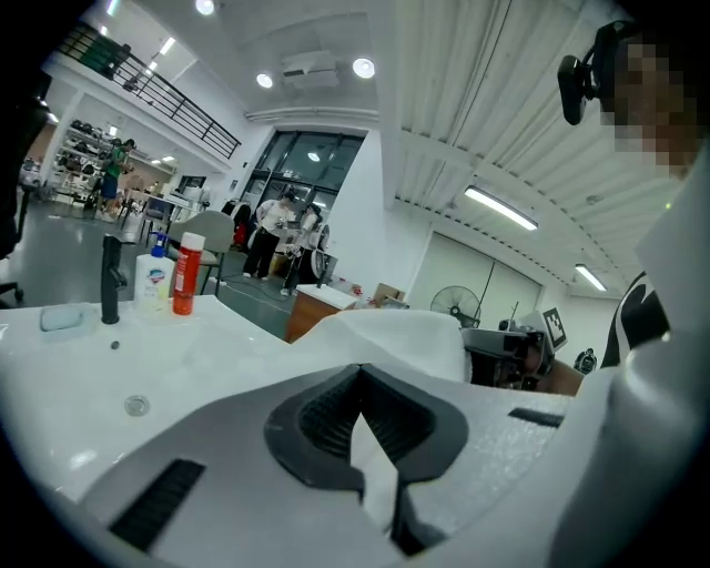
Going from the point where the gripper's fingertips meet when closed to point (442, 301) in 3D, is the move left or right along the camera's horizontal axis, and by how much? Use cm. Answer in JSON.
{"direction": "right", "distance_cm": 134.6}

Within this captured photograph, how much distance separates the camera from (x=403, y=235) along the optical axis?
3.63 m

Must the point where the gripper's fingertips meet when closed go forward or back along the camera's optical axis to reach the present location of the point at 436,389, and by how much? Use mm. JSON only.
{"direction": "back", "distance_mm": 42}

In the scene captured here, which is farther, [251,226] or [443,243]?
[251,226]

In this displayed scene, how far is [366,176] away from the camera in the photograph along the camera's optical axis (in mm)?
3710

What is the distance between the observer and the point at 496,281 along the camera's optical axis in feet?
11.03

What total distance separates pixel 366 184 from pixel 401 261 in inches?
79.93

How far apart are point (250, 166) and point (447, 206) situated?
5839 millimetres

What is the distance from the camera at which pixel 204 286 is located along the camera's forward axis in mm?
1267

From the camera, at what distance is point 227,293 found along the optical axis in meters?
1.63

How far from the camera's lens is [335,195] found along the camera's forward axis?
417.1 cm

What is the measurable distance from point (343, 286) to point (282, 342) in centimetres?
272.7

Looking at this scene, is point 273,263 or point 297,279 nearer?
point 297,279

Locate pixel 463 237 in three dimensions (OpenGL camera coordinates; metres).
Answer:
(2.446, 1.006, -3.424)

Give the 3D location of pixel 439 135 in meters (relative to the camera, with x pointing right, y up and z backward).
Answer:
(0.989, 1.740, -1.500)

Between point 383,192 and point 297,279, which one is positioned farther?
point 383,192

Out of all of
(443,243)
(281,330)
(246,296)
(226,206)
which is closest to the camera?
(281,330)

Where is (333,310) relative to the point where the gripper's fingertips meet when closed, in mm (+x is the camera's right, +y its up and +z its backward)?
(-180, -157, -1107)

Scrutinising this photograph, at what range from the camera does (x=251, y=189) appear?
4550mm

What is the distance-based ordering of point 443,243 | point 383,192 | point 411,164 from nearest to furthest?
point 411,164 → point 383,192 → point 443,243

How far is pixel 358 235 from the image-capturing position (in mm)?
3755

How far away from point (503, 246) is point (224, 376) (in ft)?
16.21

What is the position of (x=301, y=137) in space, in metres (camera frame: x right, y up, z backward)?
(-1.823, 4.758, -4.349)

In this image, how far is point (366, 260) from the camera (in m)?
3.74

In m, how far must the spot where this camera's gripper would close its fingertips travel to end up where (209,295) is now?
0.63

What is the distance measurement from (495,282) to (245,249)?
673.9 centimetres

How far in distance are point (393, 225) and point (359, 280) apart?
1.45m
